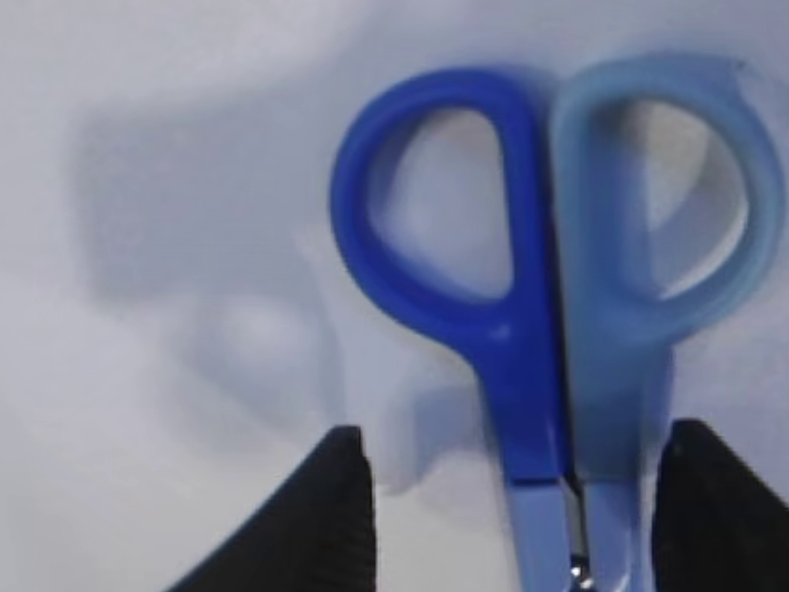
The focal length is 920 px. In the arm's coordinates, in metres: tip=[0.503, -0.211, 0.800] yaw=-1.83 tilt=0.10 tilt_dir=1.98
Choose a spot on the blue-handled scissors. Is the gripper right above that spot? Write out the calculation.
Blue-handled scissors: at (555, 284)
Spot straight below the gripper: (510, 448)
Error right in the image ≈ 0.004 m
Error up in the image ≈ 0.023 m
Image right, in the arm's axes = (cos(yaw), sin(yaw)) = (cos(-1.83), sin(-1.83)) = (-0.256, -0.967)
Image up, in the arm's axes = (-sin(yaw), cos(yaw)) = (0.967, -0.256)
Move = error right * image right + error up * image up = 0.004 * (-0.256, -0.967) + 0.023 * (0.967, -0.256) = (0.021, -0.010) m
Goal = tip + move = (0.503, -0.211) + (0.021, -0.010) = (0.524, -0.221) m
Distance to move = sqrt(0.021^2 + (-0.010)^2) = 0.023 m
Lined up (within 0.02 m)? 0.023 >= 0.02, so no
